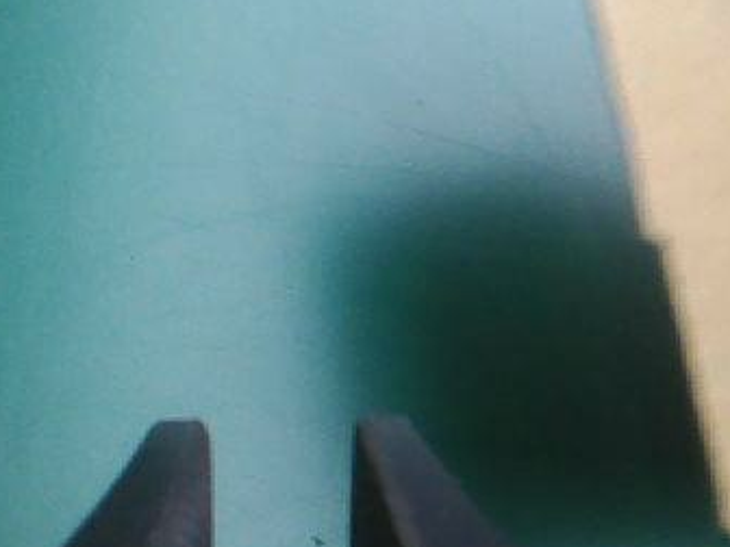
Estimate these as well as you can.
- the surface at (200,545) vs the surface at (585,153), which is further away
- the surface at (585,153)
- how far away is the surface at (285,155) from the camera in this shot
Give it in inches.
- 12.4 in
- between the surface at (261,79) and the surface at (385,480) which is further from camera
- the surface at (261,79)
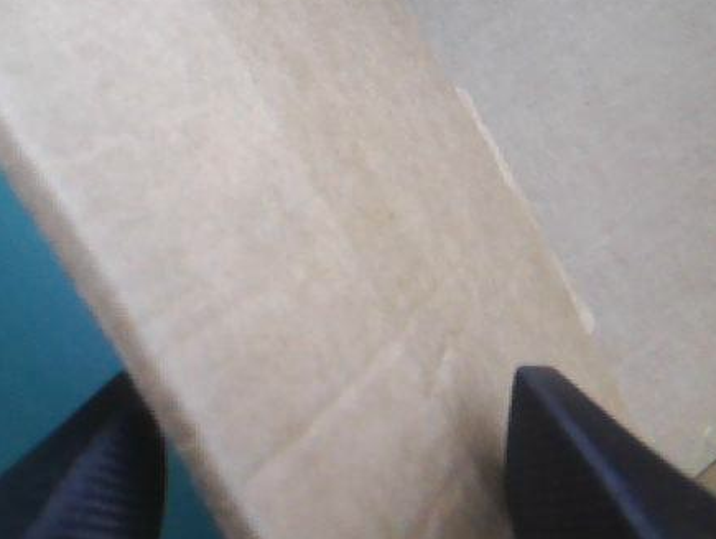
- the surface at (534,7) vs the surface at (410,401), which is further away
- the surface at (534,7)
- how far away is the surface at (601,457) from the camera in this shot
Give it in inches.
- 3.6 in
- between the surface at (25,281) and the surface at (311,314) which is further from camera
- the surface at (25,281)
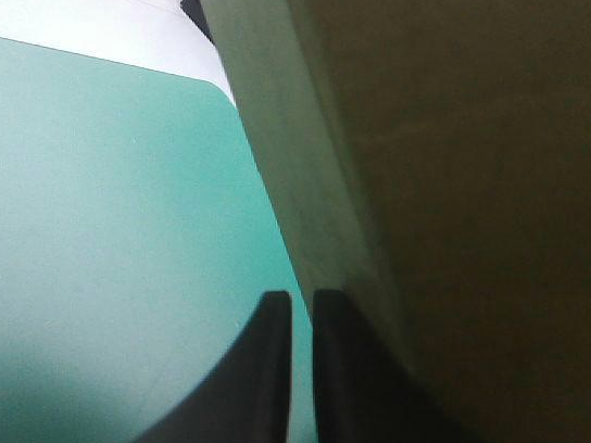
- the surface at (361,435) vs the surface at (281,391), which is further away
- the surface at (281,391)
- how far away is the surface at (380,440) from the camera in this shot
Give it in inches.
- 2.6 in
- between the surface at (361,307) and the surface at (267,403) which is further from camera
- the surface at (361,307)
